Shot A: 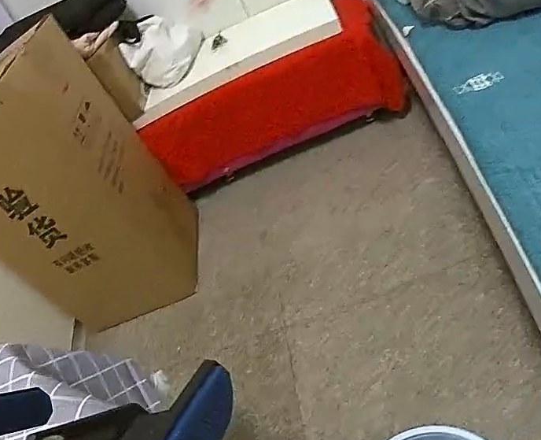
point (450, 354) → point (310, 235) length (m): 0.54
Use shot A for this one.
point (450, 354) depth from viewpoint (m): 0.96
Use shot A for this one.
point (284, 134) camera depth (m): 1.49
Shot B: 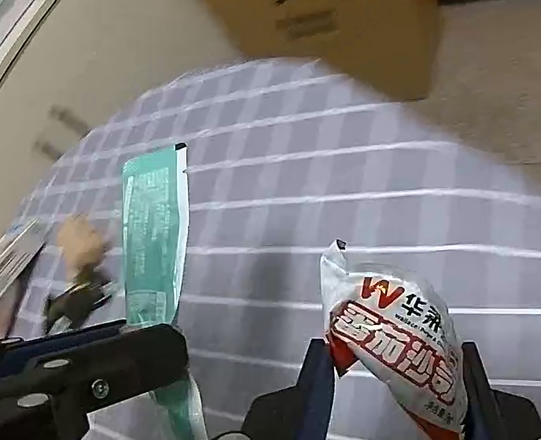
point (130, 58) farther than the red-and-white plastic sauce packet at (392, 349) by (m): 0.86
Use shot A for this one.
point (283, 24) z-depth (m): 1.41
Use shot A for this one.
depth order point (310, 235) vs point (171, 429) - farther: point (310, 235)
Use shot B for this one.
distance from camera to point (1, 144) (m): 0.74
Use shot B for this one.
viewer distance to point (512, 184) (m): 0.24
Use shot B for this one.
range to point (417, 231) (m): 0.24
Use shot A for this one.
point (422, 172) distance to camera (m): 1.32
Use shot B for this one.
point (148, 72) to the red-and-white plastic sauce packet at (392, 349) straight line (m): 1.02
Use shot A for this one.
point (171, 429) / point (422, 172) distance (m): 1.32
